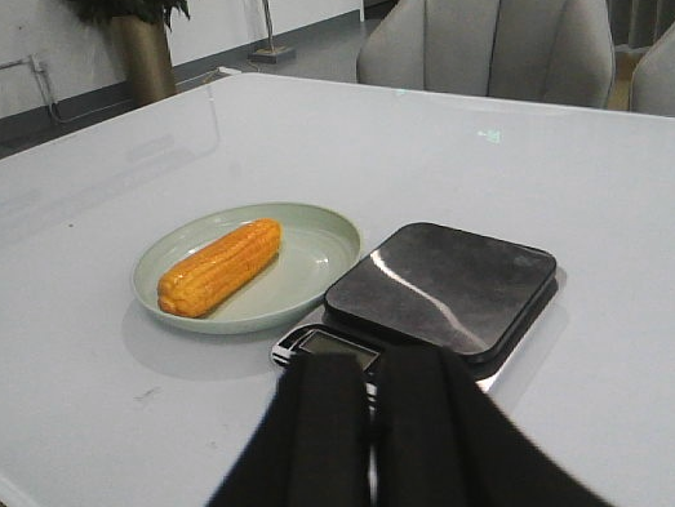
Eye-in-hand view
Q1. Compute the norm of the vector from the spot at pixel [400, 386] to the spot at pixel [118, 177].
a. 48.1 centimeters
b. 77.7 centimeters
c. 125.6 centimeters
A1. b. 77.7 centimeters

Q2. Depth reading at the spot at pixel [254, 270]?
a. 55.0 centimeters
b. 12.0 centimeters
c. 19.9 centimeters
d. 33.1 centimeters
A2. a. 55.0 centimeters

Q3. Am I right that the spot at pixel [100, 428] is closer to the camera than the spot at pixel [118, 177], or not?
a. No
b. Yes
A3. b. Yes

Q4. is the spot at pixel [227, 129] closer than 47 centimeters to the camera
a. No
b. Yes
A4. a. No

